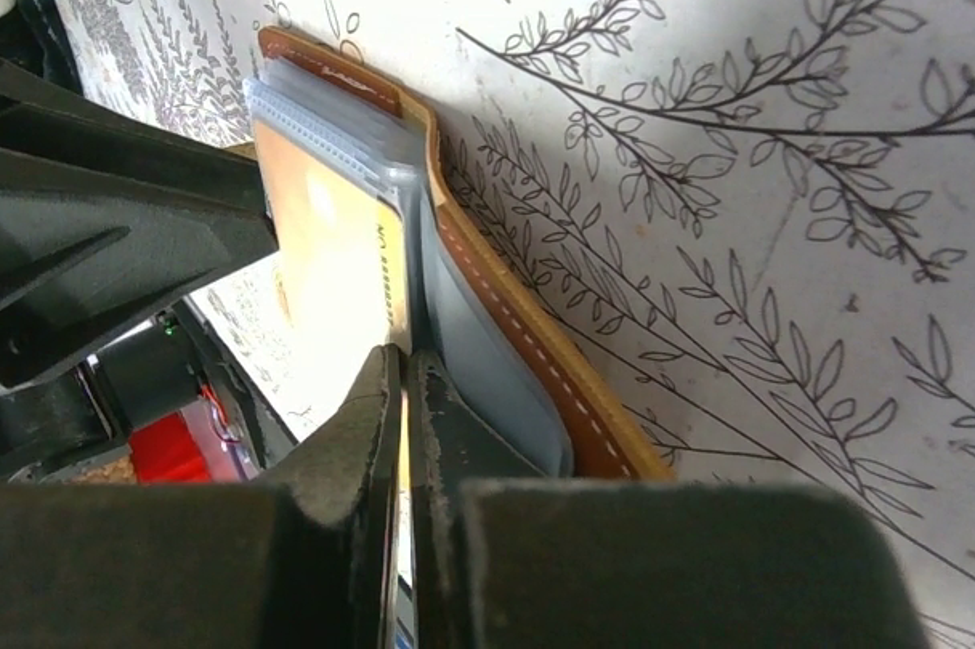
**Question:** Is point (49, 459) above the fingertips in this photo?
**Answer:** No.

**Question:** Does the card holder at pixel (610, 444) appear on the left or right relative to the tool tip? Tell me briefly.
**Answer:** With the gripper as reference, the card holder at pixel (610, 444) sits to the right.

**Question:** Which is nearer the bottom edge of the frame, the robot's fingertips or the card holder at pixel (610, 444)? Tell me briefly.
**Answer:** The card holder at pixel (610, 444) is nearer the bottom of the frame than the robot's fingertips.

